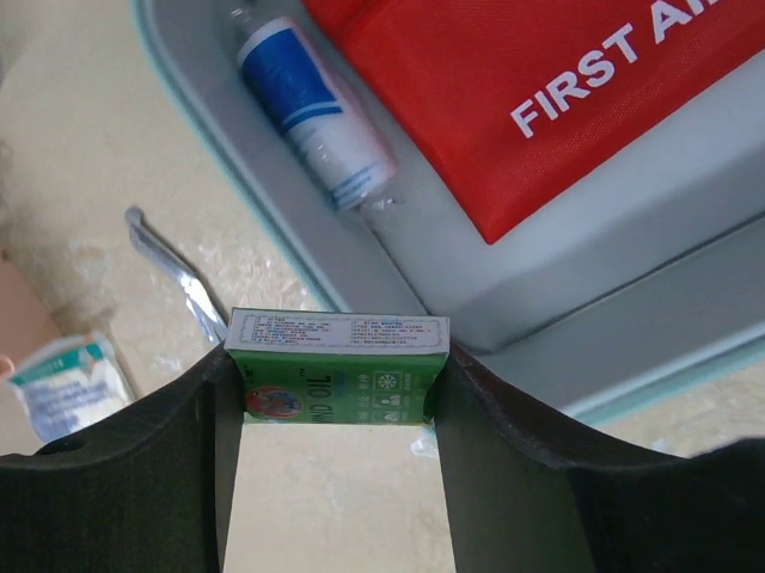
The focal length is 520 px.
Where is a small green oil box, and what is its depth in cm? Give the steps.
Pixel: (338, 382)
Edges: (333, 423), (338, 313)
Size in the image = sqrt((338 - 333)^2 + (423 - 313)^2) = 110 px
Physical size ≈ 3.0 cm
Depth = focal length * physical size / size in the image = 520 * 3.0 / 110 = 14.2 cm
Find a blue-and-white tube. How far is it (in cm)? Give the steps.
Pixel: (314, 108)
Edges: (256, 31), (373, 192)
Size in the image = sqrt((373 - 256)^2 + (192 - 31)^2) = 199 px
Physical size ≈ 8.0 cm
Depth = focal length * physical size / size in the image = 520 * 8.0 / 199 = 20.9 cm
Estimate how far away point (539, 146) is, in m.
0.207
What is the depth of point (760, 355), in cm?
16.0
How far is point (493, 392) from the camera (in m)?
0.100
